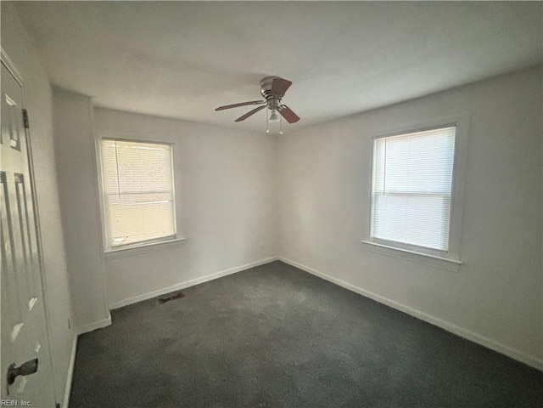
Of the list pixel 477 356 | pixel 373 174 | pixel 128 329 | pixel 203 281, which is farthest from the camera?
pixel 203 281

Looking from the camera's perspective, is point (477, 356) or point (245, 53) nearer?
point (245, 53)

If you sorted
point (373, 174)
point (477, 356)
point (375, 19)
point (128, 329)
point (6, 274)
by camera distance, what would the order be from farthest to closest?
point (373, 174), point (128, 329), point (477, 356), point (375, 19), point (6, 274)

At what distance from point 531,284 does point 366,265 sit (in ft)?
4.90

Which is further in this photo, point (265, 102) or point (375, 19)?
point (265, 102)

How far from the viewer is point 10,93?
1072 millimetres

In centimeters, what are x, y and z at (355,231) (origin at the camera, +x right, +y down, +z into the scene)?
(117, 38, 323)

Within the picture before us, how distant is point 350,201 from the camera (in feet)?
10.6

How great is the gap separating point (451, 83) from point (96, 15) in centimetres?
274

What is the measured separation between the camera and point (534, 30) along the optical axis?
4.50 ft

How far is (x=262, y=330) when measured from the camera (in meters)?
2.46

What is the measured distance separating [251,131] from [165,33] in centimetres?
260

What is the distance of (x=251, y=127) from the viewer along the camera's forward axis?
371cm

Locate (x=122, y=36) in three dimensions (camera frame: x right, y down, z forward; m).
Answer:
(-0.90, -1.01, 1.40)

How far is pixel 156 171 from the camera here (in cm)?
312

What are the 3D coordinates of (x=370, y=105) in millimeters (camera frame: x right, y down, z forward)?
(1163, -1153, 2719)

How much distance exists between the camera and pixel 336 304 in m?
2.95

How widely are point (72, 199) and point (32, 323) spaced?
1.61 metres

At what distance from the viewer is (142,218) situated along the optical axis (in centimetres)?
308

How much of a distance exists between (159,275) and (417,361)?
3.09 metres

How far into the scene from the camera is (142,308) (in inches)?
114

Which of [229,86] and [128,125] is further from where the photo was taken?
[128,125]

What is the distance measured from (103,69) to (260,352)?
271 cm
